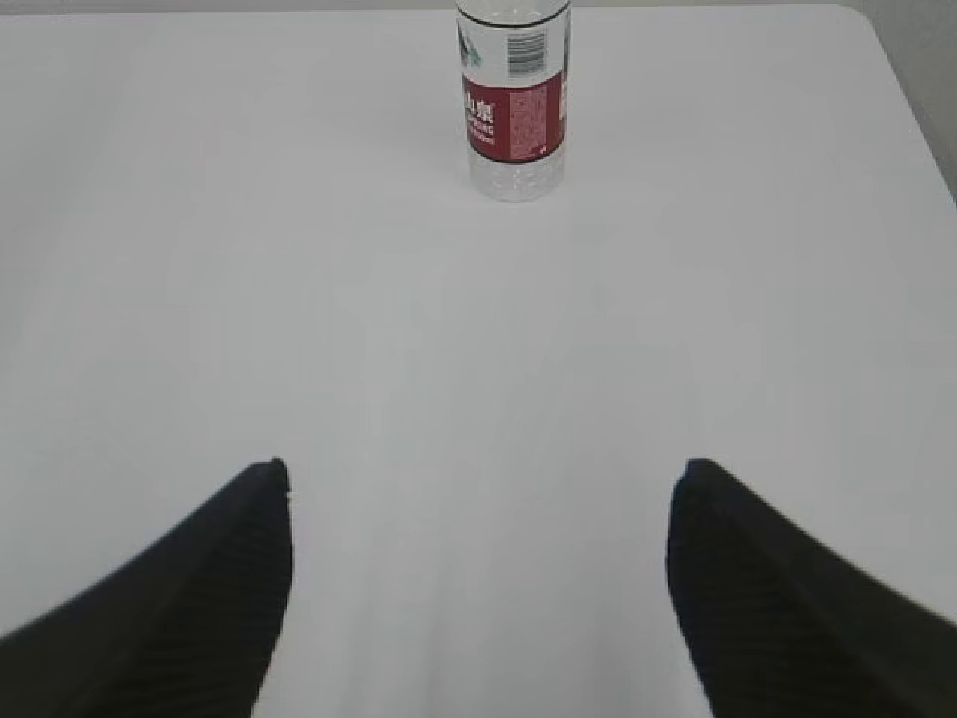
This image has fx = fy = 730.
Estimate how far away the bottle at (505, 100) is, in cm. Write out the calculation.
Actual size ≈ 5.8 cm
Endpoints: (465, 100), (564, 100)
Apparent size = 564 - 465 = 99 px
Distance from the camera = focal length · actual size / apparent size = 730 · 5.8 / 99 = 42.8 cm
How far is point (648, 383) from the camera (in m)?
0.39
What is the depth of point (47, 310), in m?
0.44
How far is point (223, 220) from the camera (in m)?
0.48
